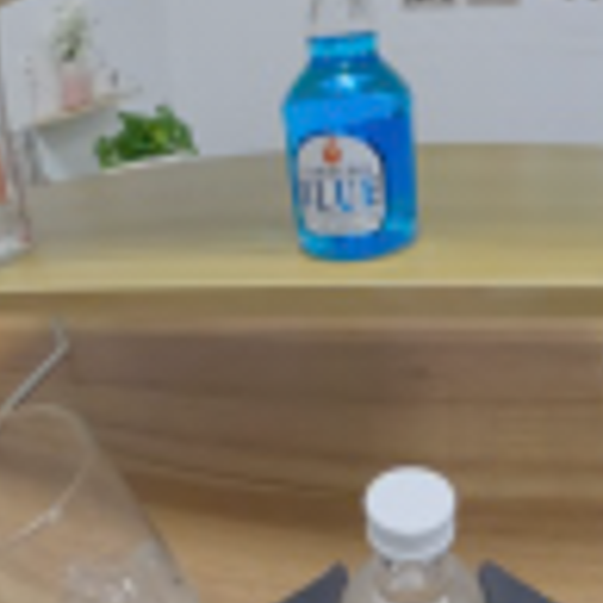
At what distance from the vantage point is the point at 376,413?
1.129 feet

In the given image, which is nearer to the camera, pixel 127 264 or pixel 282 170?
pixel 127 264

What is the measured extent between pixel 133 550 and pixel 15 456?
2.23 inches

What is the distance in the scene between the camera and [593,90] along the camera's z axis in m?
1.61

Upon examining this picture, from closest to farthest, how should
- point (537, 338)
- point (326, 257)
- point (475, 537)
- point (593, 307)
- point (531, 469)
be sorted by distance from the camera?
1. point (593, 307)
2. point (326, 257)
3. point (475, 537)
4. point (531, 469)
5. point (537, 338)

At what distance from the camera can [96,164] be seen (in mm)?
1635

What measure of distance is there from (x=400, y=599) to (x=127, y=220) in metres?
0.21

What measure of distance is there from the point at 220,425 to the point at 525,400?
20.3cm

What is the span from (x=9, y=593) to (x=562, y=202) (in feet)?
0.76

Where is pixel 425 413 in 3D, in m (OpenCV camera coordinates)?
(0.078, 0.072, 0.335)

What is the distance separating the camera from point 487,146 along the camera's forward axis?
298mm

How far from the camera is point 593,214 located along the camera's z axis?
0.589 ft

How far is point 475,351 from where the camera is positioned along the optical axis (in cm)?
39.0

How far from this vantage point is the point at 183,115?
2.10 metres

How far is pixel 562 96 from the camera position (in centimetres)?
165.5

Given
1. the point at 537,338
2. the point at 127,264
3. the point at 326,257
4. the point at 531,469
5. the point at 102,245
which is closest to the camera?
the point at 326,257

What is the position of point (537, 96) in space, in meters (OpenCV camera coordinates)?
(0.803, -0.733, 1.683)

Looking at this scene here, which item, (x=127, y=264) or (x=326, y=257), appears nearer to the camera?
(x=326, y=257)

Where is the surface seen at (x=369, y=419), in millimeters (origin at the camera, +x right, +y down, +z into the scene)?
(42, 76, 341)

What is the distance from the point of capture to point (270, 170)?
30.0 centimetres

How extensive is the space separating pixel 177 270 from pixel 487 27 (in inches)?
72.48

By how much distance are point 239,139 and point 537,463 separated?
198.7 centimetres

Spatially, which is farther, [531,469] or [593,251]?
[531,469]
